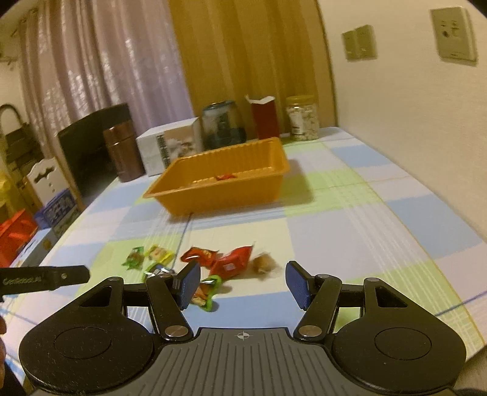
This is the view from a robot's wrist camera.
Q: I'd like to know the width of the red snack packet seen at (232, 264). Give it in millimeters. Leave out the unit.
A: 27
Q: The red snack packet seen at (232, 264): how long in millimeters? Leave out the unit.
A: 52
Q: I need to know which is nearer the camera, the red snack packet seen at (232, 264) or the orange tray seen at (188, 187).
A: red snack packet
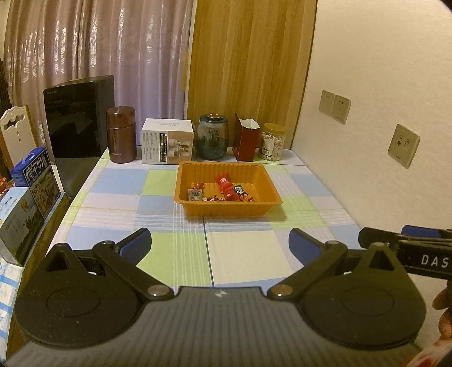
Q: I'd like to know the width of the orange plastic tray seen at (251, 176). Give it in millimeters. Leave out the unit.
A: 274
